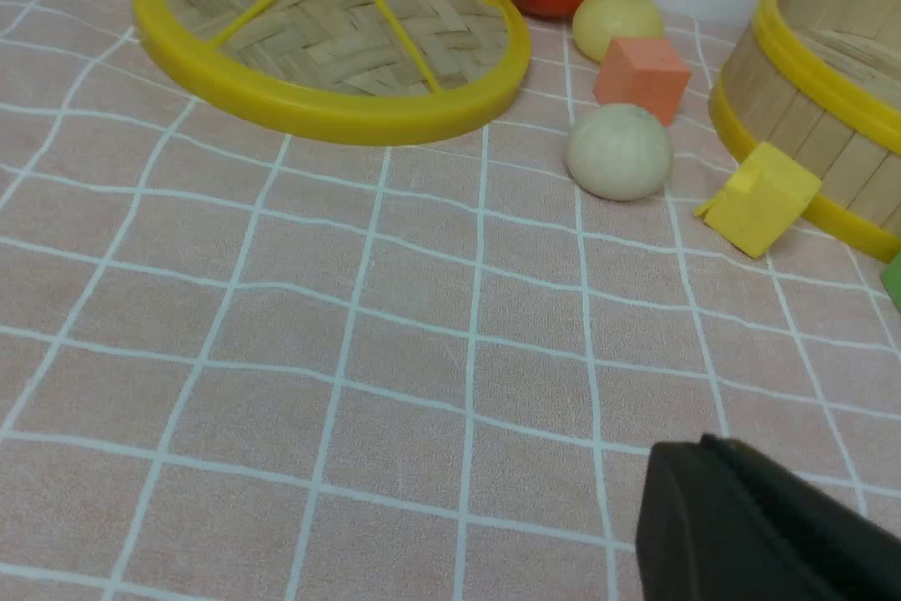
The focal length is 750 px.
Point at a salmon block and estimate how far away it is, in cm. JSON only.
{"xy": [641, 78], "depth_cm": 40.5}
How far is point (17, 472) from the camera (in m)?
0.219
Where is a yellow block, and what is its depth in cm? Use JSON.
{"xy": [761, 199], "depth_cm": 34.8}
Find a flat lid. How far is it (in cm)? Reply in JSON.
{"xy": [334, 117], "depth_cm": 35.4}
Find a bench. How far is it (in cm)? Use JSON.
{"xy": [284, 376], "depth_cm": 26.0}
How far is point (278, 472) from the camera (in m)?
0.235
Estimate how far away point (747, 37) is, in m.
0.428
